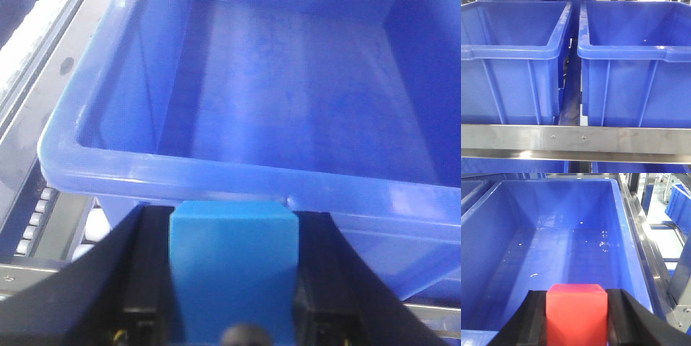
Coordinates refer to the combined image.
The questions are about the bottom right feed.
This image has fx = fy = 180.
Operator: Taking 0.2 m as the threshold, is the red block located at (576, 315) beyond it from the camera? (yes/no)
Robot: no
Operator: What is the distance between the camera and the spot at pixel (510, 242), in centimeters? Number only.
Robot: 58
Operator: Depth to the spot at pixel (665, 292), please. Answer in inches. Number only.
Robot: 16
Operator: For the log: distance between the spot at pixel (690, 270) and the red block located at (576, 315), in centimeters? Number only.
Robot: 32
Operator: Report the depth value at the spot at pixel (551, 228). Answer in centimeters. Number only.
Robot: 63
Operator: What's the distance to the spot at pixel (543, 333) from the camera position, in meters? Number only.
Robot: 0.08
